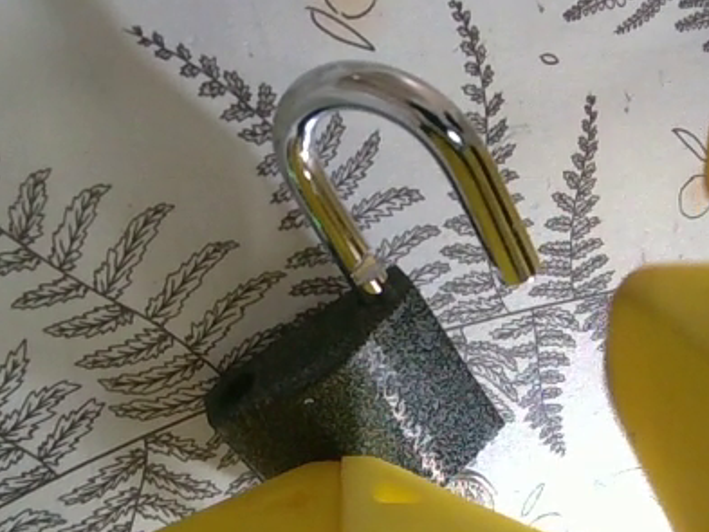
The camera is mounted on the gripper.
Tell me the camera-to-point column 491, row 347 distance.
The depth is 11.4 cm.
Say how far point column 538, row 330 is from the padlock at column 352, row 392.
Looks like 4.3 cm.
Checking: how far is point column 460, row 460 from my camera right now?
Somewhere near 9.8 cm.
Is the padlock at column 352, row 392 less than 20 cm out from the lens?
Yes
